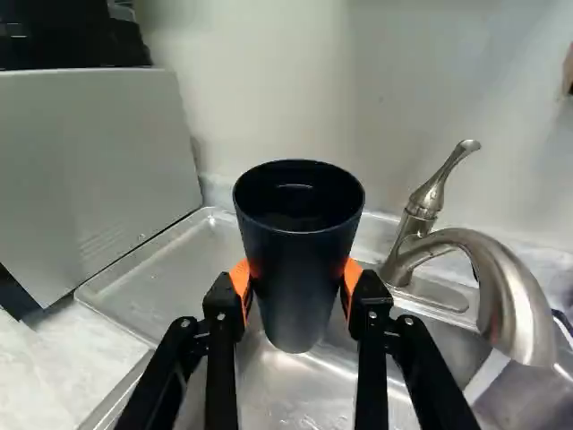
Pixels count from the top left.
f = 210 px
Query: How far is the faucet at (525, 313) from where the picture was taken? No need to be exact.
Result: about 15 centimetres
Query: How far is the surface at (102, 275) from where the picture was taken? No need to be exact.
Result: about 37 centimetres
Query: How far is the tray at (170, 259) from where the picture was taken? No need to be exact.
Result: about 44 centimetres
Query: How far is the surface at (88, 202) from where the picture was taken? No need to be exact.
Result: about 32 centimetres
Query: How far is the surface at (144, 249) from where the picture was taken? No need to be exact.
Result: about 43 centimetres
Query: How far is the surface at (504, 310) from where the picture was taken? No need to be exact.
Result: about 16 centimetres
